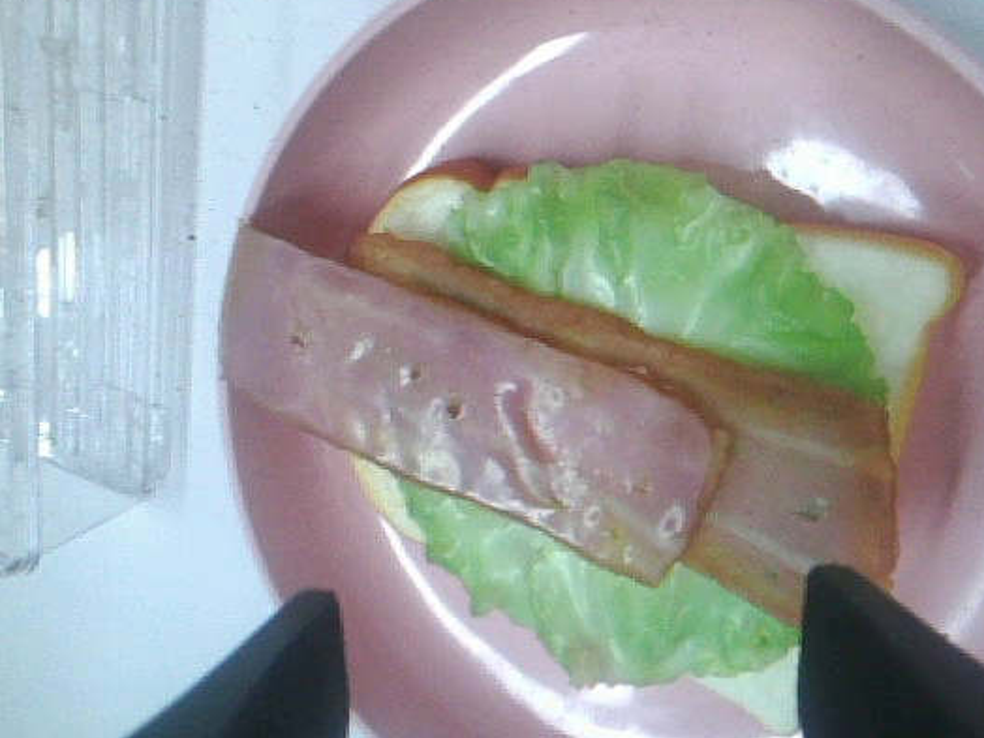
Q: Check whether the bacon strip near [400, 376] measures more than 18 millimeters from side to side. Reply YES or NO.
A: YES
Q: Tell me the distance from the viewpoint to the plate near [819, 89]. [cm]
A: 19 centimeters
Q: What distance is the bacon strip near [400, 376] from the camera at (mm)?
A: 212 millimeters
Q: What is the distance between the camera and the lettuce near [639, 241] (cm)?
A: 19 centimeters
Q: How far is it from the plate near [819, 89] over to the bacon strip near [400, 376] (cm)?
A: 11 centimeters
